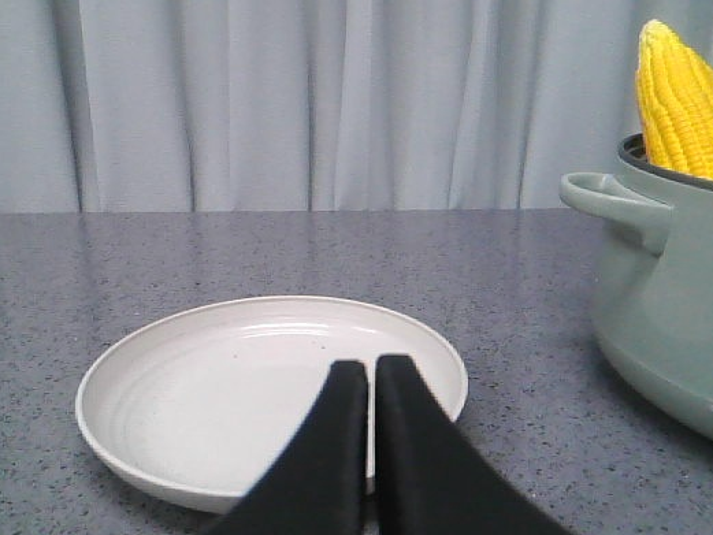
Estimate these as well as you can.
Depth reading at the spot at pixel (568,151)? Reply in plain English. About 75.1 cm.
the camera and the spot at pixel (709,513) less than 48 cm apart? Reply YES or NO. YES
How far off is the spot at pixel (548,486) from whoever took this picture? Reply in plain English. Roughly 31.6 cm.
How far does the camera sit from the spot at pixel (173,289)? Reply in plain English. I'd say 53.6 cm.
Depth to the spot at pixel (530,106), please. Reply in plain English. Looks like 74.6 cm.
